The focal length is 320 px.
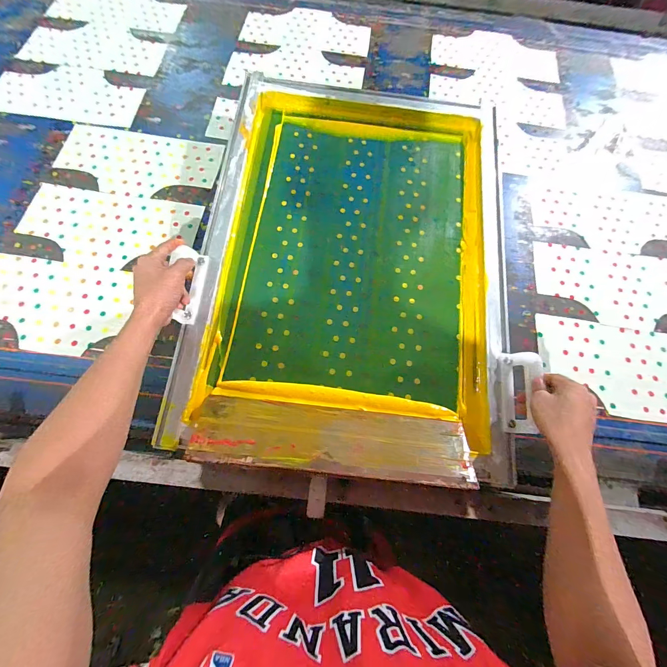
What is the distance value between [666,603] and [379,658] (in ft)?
1.745

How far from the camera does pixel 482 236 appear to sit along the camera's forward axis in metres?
0.588

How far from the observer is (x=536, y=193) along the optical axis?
68.3 cm

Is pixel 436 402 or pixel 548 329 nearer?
pixel 436 402

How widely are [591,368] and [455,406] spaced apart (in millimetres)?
257

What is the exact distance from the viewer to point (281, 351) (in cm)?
52.9

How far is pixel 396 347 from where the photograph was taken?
0.535 m

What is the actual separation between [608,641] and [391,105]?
0.877 m

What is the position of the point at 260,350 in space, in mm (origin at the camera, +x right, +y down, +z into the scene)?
(-123, 29, 527)

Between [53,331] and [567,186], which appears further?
[567,186]

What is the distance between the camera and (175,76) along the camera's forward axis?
772 mm

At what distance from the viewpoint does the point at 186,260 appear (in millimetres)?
476

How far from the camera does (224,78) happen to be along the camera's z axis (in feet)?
2.519

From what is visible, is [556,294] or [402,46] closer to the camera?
[556,294]

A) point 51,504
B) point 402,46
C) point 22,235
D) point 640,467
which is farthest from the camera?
point 402,46

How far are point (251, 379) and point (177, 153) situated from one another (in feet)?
1.746

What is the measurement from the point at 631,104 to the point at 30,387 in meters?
1.460

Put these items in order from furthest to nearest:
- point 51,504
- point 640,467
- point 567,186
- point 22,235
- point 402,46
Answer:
point 402,46 > point 567,186 > point 22,235 > point 640,467 > point 51,504

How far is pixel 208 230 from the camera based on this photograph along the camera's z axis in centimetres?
55.9

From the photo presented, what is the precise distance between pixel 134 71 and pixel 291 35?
0.408m

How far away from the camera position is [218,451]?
0.415 meters

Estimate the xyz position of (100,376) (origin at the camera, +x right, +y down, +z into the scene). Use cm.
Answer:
(-27.2, 5.0, 36.7)

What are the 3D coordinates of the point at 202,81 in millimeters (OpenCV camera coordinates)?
(-317, -613, 766)
